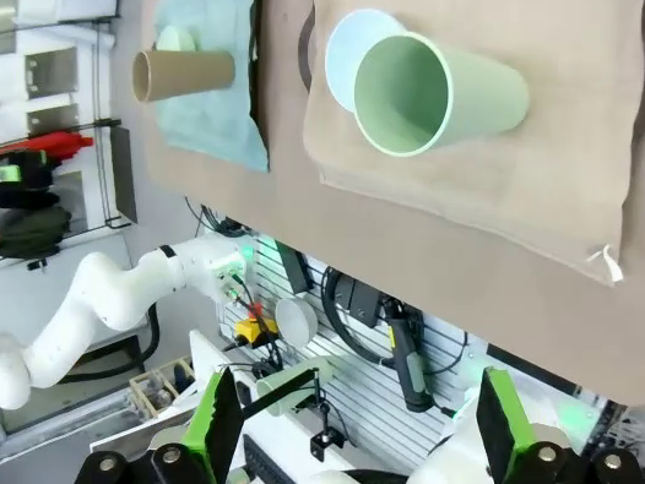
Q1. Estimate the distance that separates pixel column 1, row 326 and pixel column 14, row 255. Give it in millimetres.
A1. 788

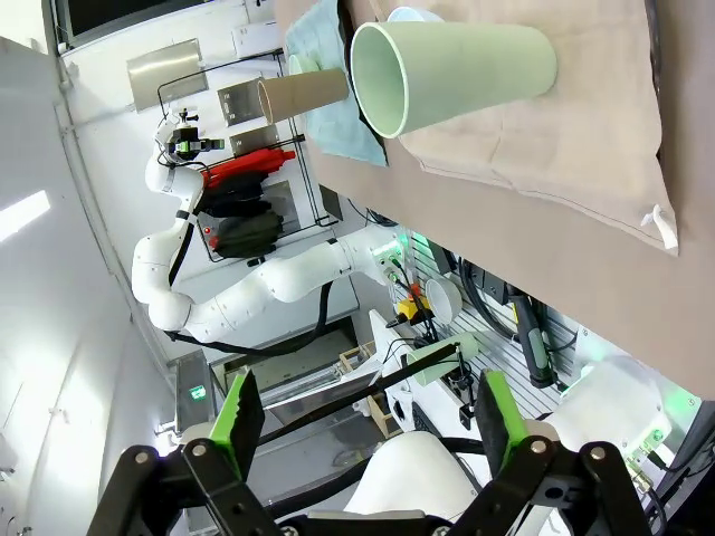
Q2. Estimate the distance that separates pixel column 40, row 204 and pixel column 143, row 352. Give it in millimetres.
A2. 1888

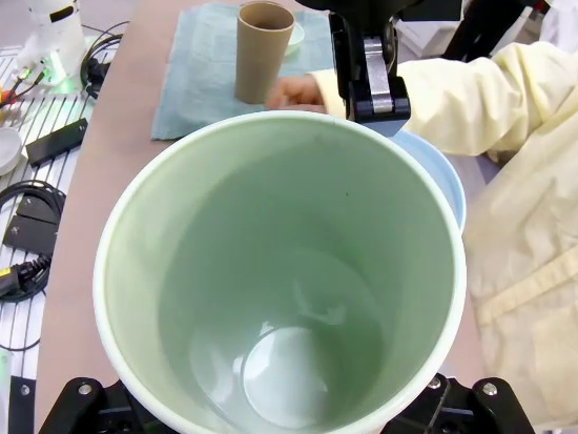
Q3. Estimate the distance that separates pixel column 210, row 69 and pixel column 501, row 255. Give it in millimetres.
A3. 569

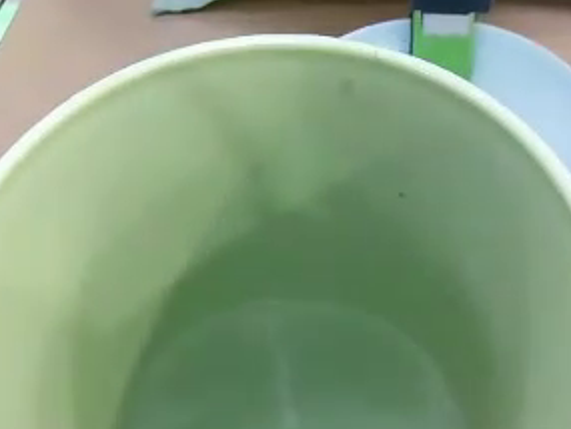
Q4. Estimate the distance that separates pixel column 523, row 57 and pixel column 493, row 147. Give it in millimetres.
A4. 152

